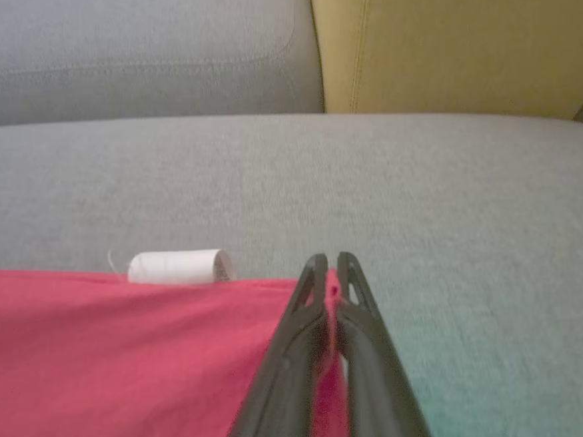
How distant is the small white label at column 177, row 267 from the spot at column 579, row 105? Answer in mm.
456 mm.
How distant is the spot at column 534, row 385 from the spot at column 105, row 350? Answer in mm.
180 mm.
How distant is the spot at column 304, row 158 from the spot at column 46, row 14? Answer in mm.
386 mm.
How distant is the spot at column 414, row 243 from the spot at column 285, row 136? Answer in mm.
124 mm.
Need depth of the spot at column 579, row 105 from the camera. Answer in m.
0.346 m.
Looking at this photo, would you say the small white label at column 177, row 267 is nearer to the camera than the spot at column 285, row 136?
Yes.
